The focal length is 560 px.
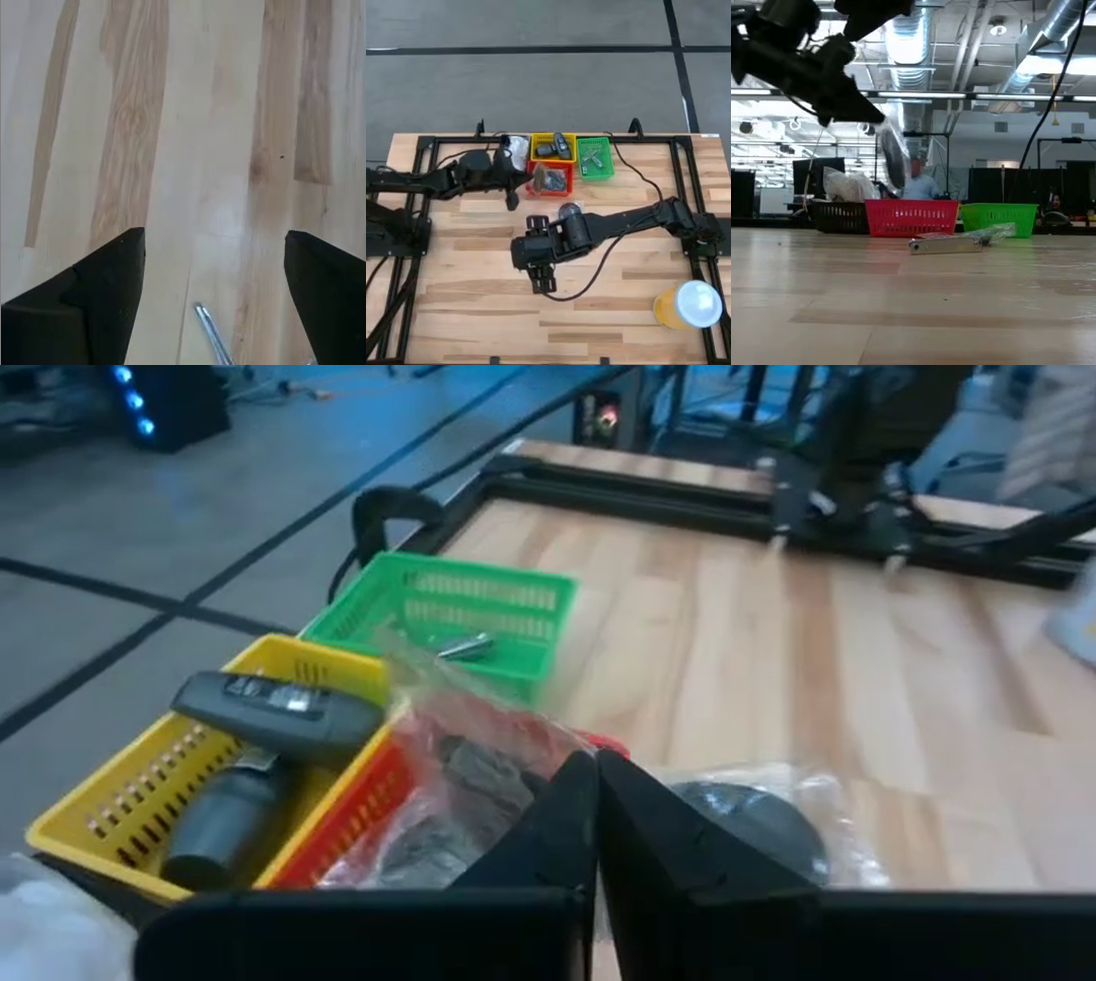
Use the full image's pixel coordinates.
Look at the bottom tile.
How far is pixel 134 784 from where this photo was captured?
0.269 m

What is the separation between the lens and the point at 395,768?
0.918 ft

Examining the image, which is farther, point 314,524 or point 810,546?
point 314,524

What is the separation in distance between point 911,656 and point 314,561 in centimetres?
223.1

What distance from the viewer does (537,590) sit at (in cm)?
40.3

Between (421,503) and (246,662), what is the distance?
0.262m

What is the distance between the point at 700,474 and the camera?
681 millimetres

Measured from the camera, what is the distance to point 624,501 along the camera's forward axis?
593 millimetres

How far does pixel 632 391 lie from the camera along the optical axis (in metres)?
1.812

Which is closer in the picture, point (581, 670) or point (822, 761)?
point (822, 761)

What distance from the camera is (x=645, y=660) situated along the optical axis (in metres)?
0.418

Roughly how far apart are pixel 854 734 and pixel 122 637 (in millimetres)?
2232

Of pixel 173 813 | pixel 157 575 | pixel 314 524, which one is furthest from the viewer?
pixel 314 524

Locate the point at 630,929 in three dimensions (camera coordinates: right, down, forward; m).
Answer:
(0.011, 0.036, 0.079)

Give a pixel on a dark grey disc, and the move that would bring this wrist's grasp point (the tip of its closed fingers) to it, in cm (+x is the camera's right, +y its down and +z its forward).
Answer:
(752,827), offset (9.8, 6.1, 18.8)

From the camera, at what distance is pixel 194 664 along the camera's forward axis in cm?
174.9

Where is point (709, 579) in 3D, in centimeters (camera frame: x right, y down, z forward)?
(14.4, -9.0, 50.6)

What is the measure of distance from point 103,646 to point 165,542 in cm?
72.1
